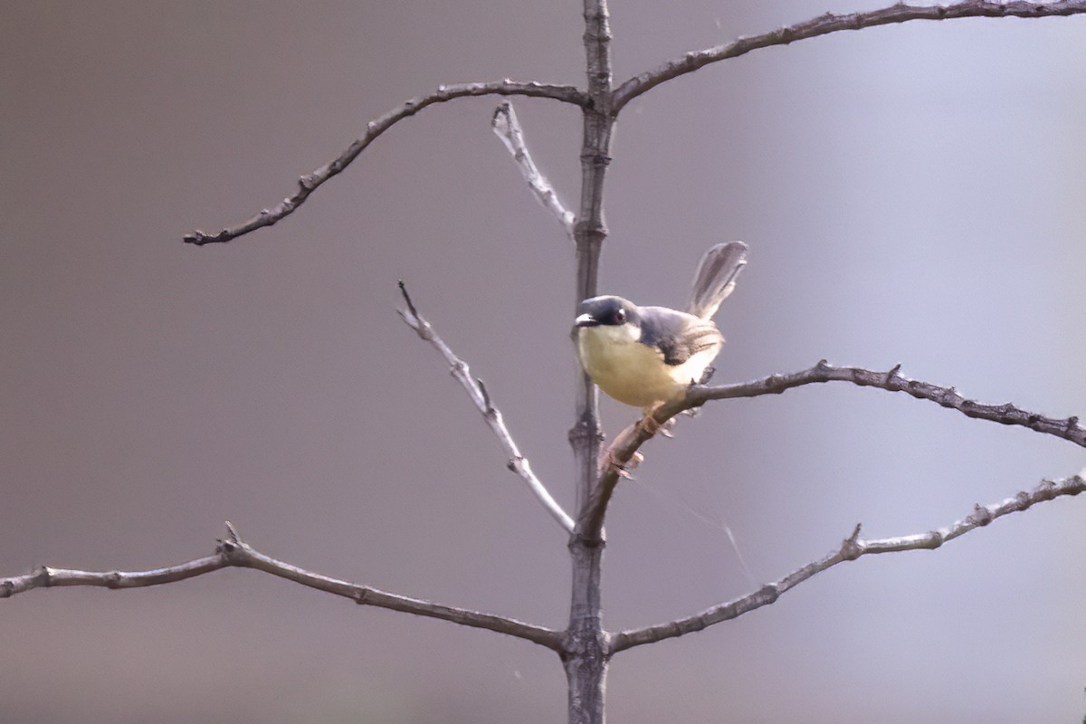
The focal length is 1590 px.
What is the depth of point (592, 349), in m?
0.588
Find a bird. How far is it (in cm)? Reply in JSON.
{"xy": [658, 337], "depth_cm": 62.9}
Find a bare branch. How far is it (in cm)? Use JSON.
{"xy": [376, 131], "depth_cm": 55.6}
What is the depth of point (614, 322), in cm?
59.0
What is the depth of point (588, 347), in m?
0.588
